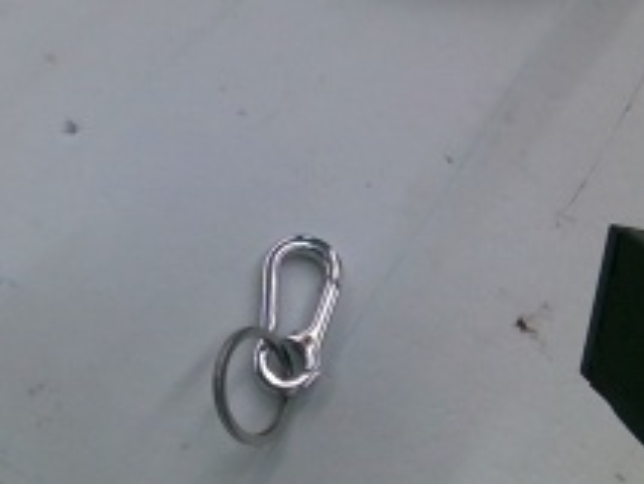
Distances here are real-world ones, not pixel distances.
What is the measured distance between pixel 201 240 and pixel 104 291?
0.111 feet

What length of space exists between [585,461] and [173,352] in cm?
11.4

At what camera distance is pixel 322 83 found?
236 millimetres

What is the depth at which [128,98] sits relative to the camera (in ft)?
0.733

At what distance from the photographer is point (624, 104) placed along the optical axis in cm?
24.9

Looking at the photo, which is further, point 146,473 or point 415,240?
point 415,240

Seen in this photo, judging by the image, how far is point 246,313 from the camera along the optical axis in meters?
0.195

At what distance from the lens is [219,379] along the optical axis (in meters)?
0.184

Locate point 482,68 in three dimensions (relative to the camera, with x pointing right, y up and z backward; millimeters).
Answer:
(57, 63, -248)

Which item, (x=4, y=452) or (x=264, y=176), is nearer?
(x=4, y=452)

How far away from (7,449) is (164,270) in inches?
2.62

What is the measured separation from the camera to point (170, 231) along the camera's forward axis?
20.3 centimetres

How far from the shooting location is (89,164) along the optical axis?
0.209 meters

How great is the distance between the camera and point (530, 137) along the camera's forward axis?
0.237m

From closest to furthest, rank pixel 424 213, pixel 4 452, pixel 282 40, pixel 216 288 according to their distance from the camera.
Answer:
pixel 4 452, pixel 216 288, pixel 424 213, pixel 282 40

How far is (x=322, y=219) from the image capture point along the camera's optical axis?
21.2 centimetres

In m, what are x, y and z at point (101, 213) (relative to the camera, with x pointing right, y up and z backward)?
(-0.071, 0.009, -0.202)

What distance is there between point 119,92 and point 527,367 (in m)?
0.158

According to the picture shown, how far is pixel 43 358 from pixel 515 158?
6.46 inches

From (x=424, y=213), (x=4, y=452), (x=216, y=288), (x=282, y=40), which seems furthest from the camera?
(x=282, y=40)

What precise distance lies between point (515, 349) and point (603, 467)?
3.6 centimetres

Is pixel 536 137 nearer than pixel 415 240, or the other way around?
pixel 415 240

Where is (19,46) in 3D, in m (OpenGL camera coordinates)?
(-0.113, 0.073, -0.227)
